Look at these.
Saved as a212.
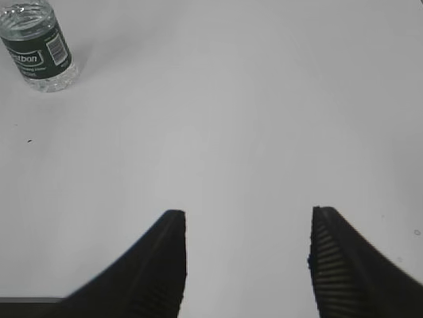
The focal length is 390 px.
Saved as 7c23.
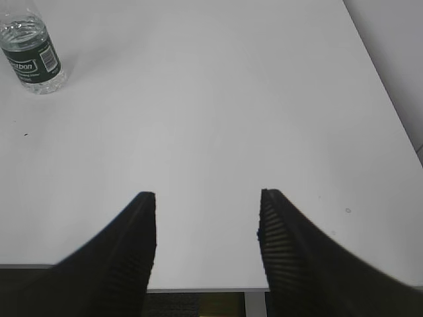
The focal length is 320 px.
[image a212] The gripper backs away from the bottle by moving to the right.
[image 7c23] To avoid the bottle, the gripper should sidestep right.
